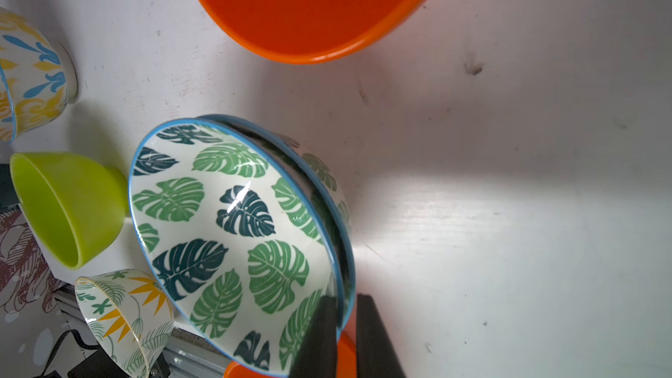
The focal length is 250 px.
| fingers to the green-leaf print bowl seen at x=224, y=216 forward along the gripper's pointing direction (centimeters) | 7 |
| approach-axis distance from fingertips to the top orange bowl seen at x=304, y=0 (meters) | 0.06 |
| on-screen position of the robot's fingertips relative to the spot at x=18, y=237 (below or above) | below |
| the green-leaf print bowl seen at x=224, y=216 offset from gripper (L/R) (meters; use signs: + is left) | 0.08 |
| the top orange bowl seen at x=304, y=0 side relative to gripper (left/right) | left |
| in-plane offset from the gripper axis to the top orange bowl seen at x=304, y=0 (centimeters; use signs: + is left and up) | [2, 10] |
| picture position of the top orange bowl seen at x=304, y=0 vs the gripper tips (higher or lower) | higher |
